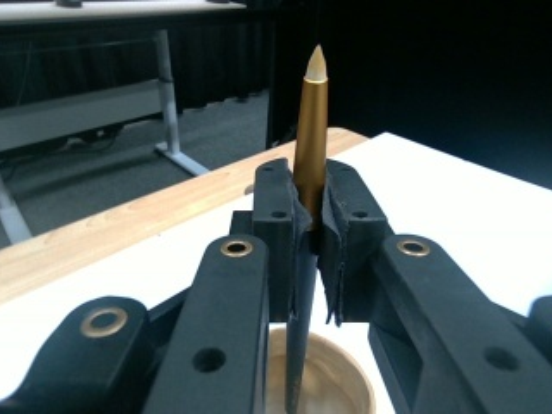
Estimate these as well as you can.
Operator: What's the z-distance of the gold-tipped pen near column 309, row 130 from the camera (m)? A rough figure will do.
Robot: 0.10 m.
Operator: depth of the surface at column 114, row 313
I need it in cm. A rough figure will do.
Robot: 6 cm.
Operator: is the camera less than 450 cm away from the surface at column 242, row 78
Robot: Yes.
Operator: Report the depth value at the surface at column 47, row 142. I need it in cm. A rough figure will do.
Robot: 189 cm.
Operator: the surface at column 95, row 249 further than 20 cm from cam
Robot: Yes.
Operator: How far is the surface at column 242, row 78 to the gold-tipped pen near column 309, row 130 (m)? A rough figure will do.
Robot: 2.79 m.
